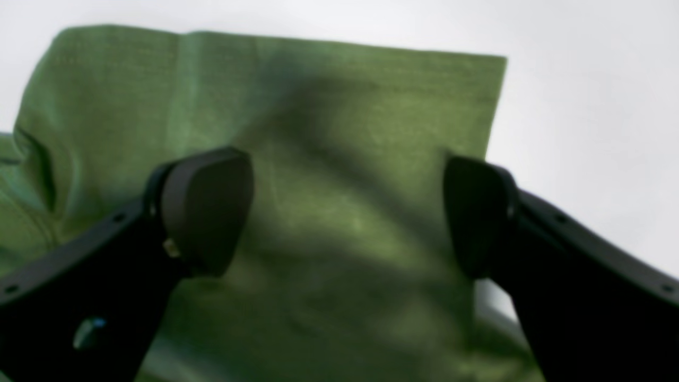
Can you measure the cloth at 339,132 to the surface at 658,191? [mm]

138

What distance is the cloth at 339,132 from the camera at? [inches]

3.8

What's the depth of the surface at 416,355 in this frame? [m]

0.105

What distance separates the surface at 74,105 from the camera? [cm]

9.9

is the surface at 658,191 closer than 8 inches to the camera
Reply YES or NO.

YES

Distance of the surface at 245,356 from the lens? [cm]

10.6

